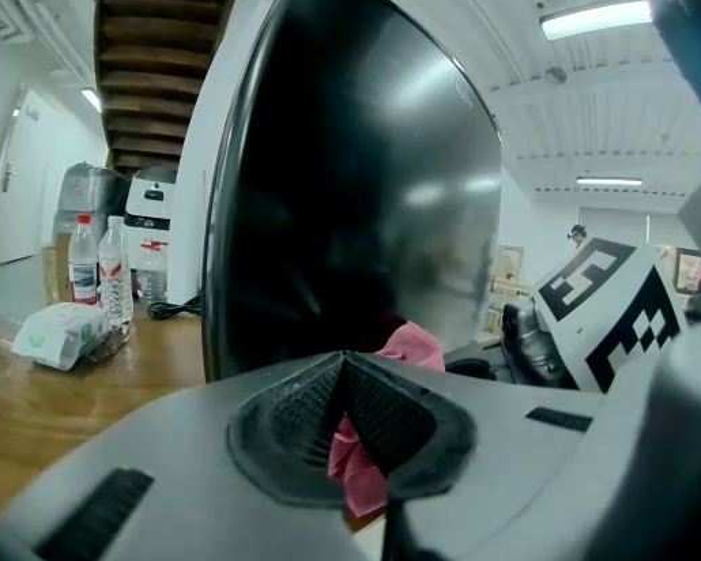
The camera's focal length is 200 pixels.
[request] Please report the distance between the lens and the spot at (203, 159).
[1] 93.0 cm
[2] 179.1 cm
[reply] [1] 93.0 cm
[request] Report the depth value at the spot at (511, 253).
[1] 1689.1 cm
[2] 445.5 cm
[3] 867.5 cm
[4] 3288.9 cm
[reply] [2] 445.5 cm
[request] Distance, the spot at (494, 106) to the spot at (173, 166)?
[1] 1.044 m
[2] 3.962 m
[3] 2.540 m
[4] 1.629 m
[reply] [2] 3.962 m
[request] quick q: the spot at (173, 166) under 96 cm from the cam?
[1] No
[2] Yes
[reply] [1] No
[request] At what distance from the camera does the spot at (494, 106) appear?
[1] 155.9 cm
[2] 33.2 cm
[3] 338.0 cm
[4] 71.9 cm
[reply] [1] 155.9 cm
